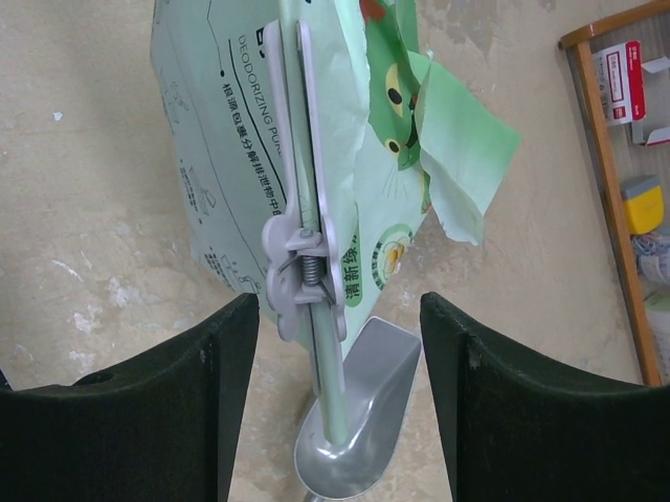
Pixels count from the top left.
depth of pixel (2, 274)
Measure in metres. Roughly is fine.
Somewhere near 0.26 m.
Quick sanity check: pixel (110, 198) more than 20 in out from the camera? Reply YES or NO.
NO
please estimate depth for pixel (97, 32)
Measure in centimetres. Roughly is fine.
Approximately 27 cm.
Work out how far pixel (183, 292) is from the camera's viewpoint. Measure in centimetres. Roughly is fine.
Its depth is about 30 cm.
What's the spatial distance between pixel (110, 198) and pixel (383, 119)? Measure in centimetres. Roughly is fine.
They're about 20 cm apart.
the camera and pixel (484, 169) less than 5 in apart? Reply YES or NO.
NO
